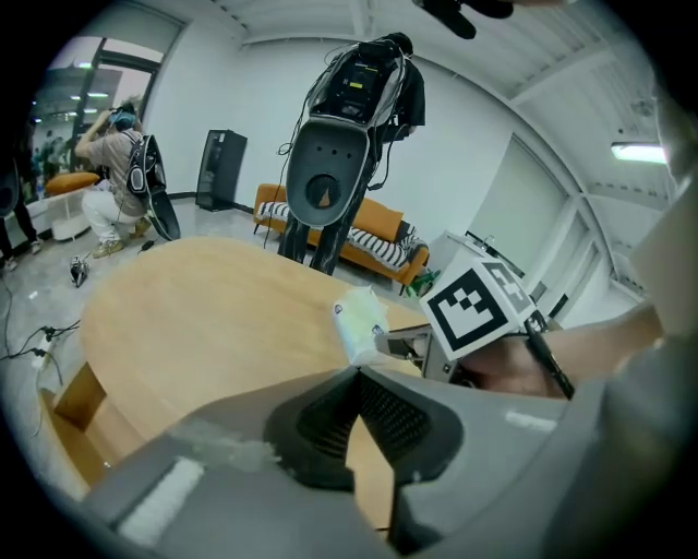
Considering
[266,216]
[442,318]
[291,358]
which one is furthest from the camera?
[266,216]

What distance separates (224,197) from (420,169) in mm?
2547

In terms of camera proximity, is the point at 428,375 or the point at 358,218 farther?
the point at 358,218

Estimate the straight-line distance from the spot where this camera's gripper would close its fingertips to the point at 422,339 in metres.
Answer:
0.087

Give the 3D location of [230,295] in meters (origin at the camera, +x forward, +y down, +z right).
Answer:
(0.283, 0.020, -0.247)

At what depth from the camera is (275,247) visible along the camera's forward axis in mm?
1489

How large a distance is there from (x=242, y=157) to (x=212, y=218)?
0.984 m

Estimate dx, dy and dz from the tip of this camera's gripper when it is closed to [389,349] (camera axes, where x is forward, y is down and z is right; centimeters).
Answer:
(10.4, 3.5, 4.0)

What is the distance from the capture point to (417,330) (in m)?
0.176

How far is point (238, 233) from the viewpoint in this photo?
1469mm

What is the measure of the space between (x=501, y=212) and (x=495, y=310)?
8.465ft

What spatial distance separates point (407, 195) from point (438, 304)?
6.507 ft

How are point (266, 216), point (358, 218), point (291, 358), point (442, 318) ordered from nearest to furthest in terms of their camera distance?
1. point (442, 318)
2. point (291, 358)
3. point (266, 216)
4. point (358, 218)

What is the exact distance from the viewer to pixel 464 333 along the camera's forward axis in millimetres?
114

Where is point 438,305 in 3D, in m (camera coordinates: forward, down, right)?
(0.135, 0.017, 0.074)

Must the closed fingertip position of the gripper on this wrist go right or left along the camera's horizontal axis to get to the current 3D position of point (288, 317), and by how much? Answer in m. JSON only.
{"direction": "left", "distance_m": 0.138}

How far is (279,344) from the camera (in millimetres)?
251

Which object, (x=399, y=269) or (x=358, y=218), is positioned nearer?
(x=399, y=269)

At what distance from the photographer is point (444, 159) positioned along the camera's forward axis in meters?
1.468

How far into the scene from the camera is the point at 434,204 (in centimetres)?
171.6

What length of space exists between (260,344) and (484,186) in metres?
2.486

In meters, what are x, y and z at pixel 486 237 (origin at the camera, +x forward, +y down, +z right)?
(1.822, -0.645, 1.776)

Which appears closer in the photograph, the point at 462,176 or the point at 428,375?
the point at 428,375

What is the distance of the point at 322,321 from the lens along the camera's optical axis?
0.332 meters

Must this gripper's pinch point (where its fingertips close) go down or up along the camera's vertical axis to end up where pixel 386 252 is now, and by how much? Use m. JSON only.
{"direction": "up", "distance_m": 0.336}

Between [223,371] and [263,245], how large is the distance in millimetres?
1543

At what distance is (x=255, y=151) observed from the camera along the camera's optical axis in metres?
1.628
